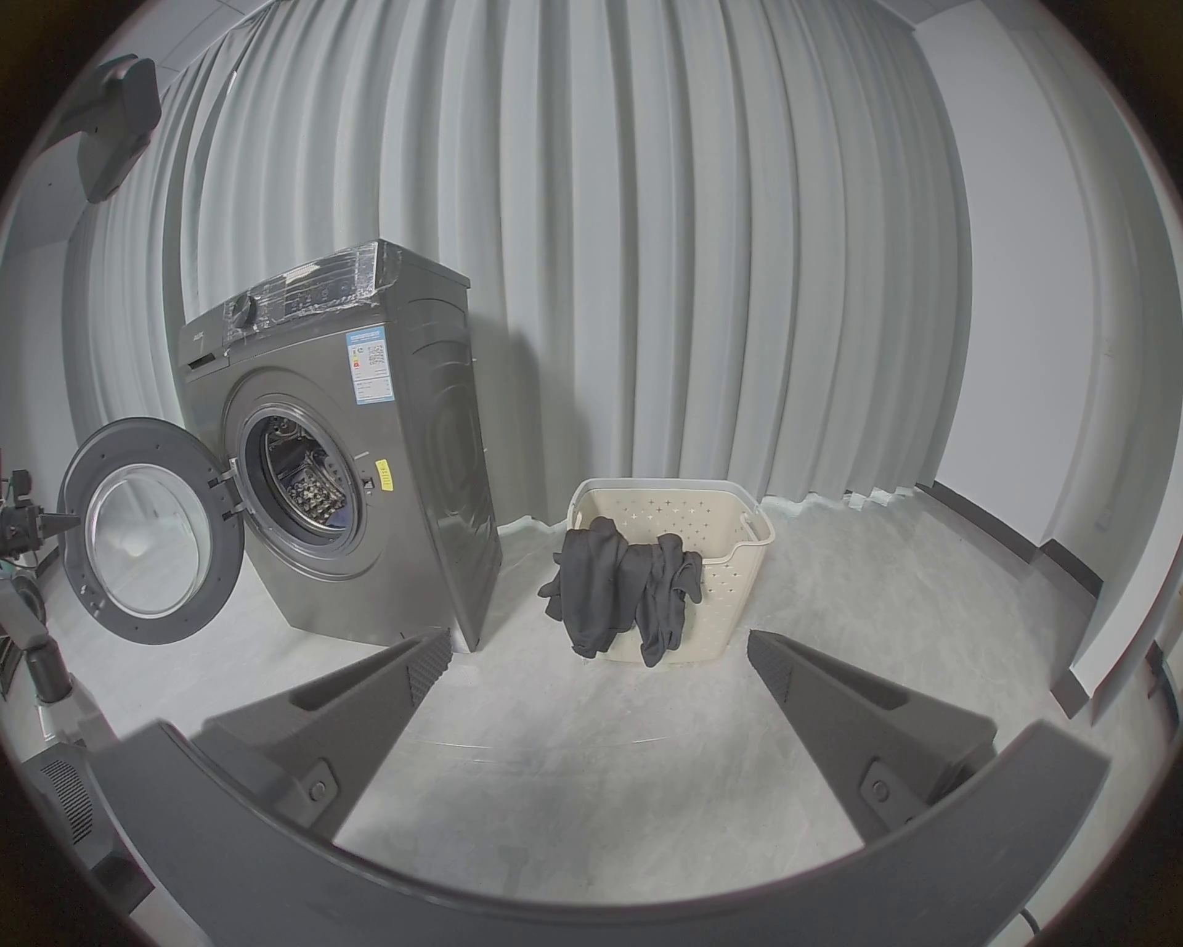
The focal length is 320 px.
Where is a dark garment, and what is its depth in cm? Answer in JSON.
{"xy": [610, 583], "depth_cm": 50.7}
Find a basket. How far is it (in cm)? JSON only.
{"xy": [716, 518], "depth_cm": 75.0}
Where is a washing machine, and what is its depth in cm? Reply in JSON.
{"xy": [330, 452], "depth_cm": 45.5}
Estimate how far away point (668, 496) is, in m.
0.751
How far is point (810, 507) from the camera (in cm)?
126.8
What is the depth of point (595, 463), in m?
1.148
